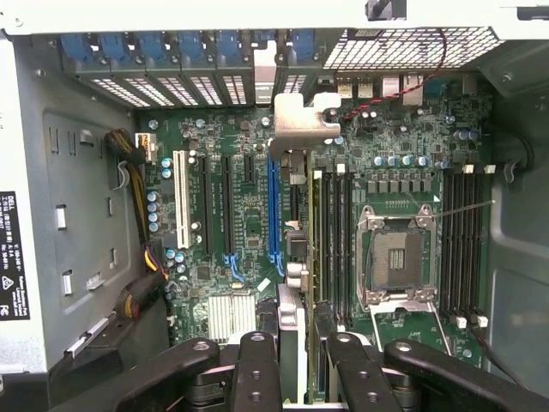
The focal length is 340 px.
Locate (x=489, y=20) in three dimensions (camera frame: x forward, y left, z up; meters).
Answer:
(0.157, -0.102, 0.089)

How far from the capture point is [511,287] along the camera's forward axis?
0.30 meters

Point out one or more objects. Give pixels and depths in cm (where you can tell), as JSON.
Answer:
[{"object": "gpu", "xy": [292, 257]}, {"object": "open processor socket", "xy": [395, 257], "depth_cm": 31.8}]

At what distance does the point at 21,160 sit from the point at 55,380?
113mm

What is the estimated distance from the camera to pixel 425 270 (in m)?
0.32

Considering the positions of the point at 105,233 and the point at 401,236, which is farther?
the point at 401,236

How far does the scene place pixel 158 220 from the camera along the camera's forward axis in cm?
30.4

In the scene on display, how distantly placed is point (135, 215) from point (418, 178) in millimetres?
258

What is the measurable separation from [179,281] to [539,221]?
1.016ft

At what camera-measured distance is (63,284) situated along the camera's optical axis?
18.7 cm

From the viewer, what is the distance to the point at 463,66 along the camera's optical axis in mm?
264

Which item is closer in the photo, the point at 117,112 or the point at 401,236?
the point at 117,112

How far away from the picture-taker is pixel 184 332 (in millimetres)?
319

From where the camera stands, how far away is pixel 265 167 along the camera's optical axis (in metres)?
0.31

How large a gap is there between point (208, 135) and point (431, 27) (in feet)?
0.65

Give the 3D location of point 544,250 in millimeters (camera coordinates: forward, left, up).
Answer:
(263, -213, -31)

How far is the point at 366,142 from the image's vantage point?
0.31m

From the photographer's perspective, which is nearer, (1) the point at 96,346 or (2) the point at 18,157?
(2) the point at 18,157
